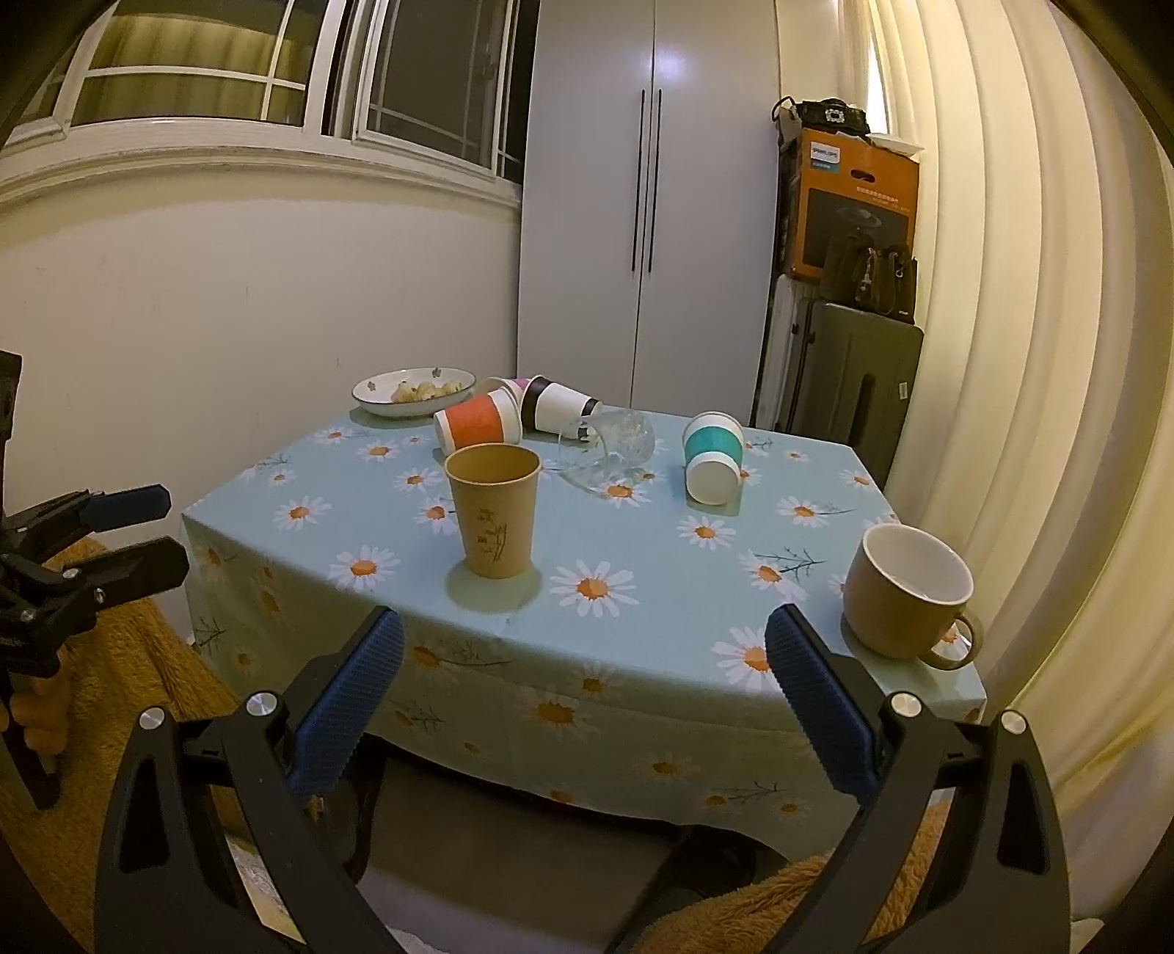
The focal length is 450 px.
Prompt: If someone pokes the left side of the orange cup at (486,419) from the camera's perspective, does it slide closer or farther with respect to the brown mug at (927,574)?
Response: Closer

Prompt: Which side edge of the image, right or left, would the brown mug reach if pushed sideways along the longest route out?
Response: Left

Prompt: When painting this scene from back to front, would the brown paper cup at (511,498) be painted before the orange cup at (486,419)?
Response: No

